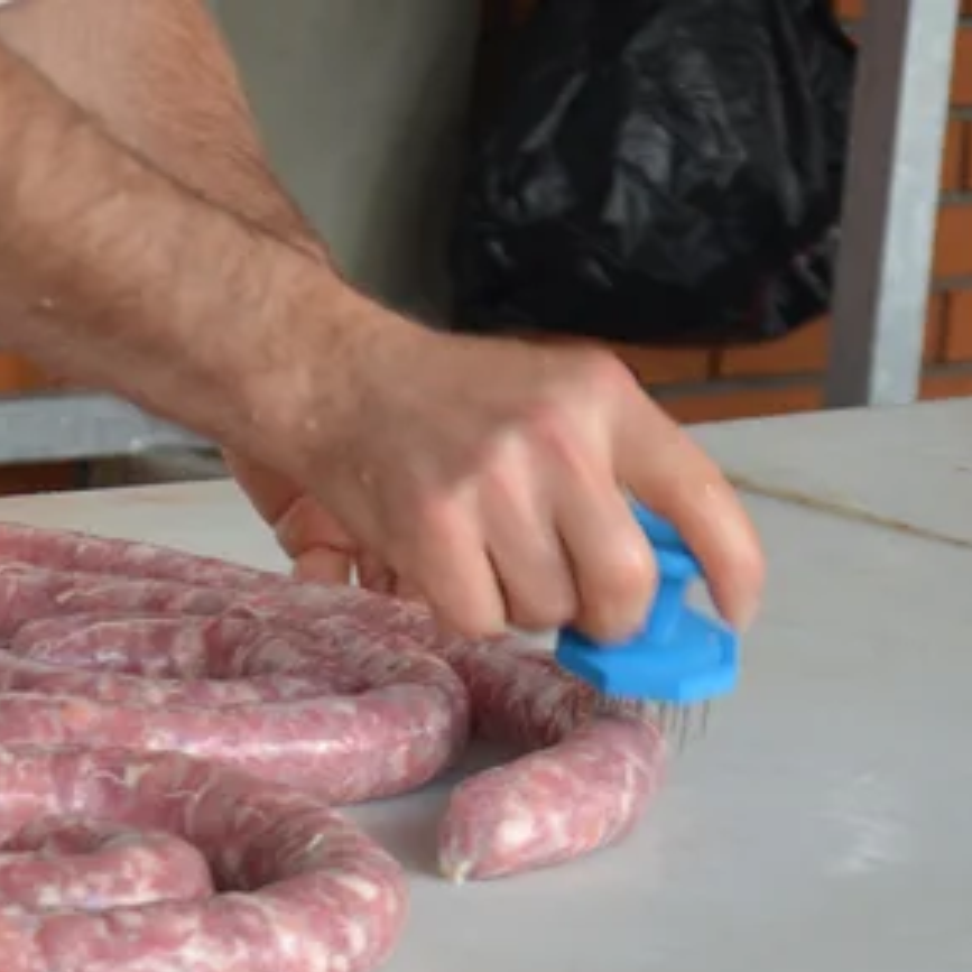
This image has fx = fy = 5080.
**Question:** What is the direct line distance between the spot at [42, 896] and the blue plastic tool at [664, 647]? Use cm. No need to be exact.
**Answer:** 24 cm

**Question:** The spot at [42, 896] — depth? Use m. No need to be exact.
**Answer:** 1.58 m

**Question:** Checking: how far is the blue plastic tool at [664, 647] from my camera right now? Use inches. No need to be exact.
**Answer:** 66 in

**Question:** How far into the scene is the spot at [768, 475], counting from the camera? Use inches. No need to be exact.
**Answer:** 91 in

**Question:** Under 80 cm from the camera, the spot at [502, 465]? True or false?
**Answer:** False

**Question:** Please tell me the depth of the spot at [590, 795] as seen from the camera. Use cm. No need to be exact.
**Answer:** 169 cm

